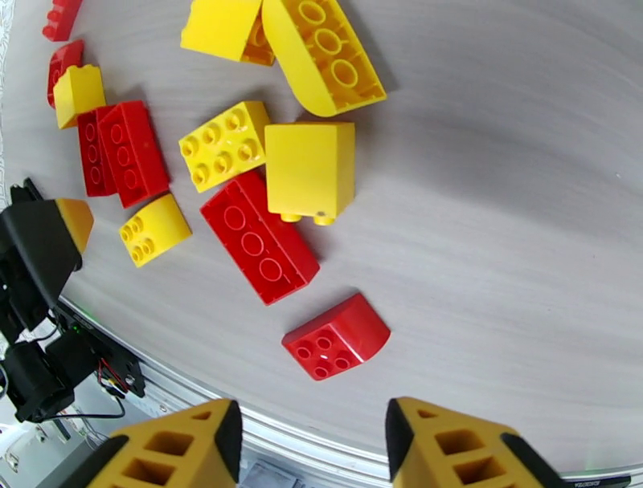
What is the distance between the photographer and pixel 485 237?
150mm

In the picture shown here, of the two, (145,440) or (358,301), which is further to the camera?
(358,301)

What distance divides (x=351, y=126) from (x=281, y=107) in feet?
0.133

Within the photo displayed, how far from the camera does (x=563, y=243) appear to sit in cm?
13.5

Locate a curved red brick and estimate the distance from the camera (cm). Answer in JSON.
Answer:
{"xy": [336, 336], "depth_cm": 17.7}

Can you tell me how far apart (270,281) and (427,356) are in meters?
0.102

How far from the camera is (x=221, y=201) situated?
166 millimetres

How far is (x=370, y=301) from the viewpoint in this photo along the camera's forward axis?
185 millimetres

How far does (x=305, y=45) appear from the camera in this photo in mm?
113

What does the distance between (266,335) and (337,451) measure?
130mm

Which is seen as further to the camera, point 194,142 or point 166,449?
point 194,142

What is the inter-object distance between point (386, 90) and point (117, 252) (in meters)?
0.243

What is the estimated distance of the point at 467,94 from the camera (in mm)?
128

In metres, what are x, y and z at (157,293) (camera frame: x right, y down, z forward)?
(-0.131, 0.036, 0.249)

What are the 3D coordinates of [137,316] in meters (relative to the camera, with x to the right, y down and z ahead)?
(-0.168, 0.063, 0.275)

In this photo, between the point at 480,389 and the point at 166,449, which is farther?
the point at 480,389

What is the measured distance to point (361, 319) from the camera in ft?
0.581

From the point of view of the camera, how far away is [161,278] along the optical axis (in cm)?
24.0
